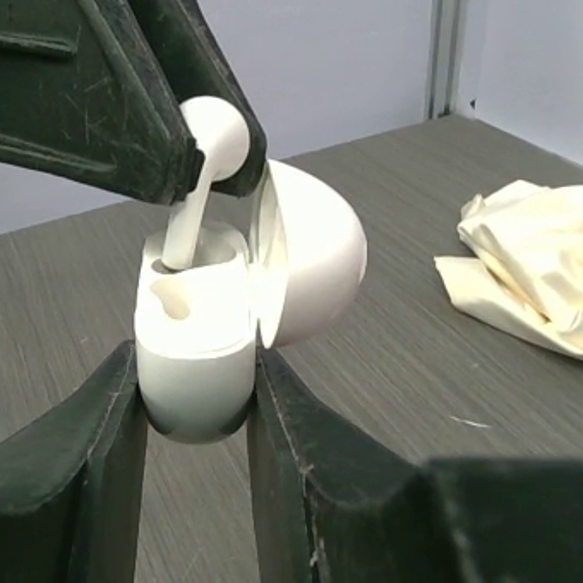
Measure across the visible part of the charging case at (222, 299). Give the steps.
True span: about 4.7 cm
Opposite edges: (141, 389), (327, 186)
Span in the image = sqrt((327 - 141)^2 + (389 - 186)^2) = 275 px
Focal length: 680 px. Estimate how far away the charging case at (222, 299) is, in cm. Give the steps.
Distance = focal length * true span / span in the image = 680 * 4.7 / 275 = 11.6 cm
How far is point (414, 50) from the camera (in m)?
0.846
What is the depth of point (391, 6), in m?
0.804
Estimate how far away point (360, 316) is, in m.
0.525
